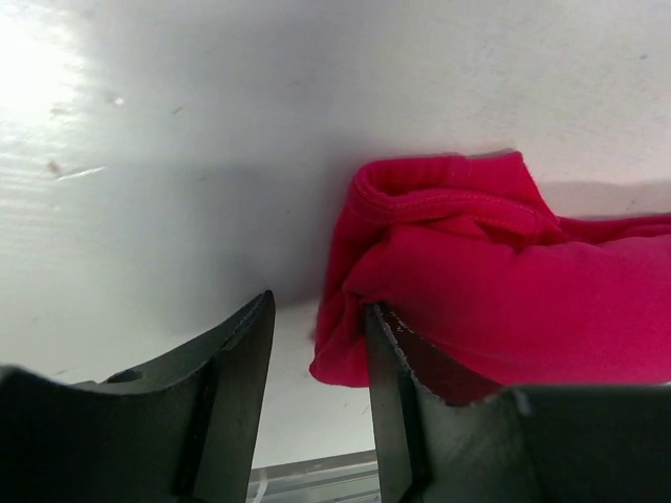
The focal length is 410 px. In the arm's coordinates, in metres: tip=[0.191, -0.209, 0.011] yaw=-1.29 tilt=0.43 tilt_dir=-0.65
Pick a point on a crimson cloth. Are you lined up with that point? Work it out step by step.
Crimson cloth: pixel (532, 296)
Where the gripper would land: (317, 302)
Offset right in the image: about 0.061 m
Offset up in the image: about 0.014 m
Image right, in the arm's axes = (cos(yaw), sin(yaw)) = (cos(-1.29), sin(-1.29)) = (0.277, -0.961)
Image up, in the arm's axes = (-sin(yaw), cos(yaw)) = (0.961, 0.277)
Move = offset right * image right + offset up * image up = 0.061 * (0.277, -0.961) + 0.014 * (0.961, 0.277) = (0.030, -0.055) m
Goal = tip + move = (0.191, -0.209) + (0.030, -0.055) = (0.221, -0.264) m
Distance to move = sqrt(0.030^2 + (-0.055)^2) = 0.063 m
Lined up (within 0.02 m)? 0.063 >= 0.02, so no
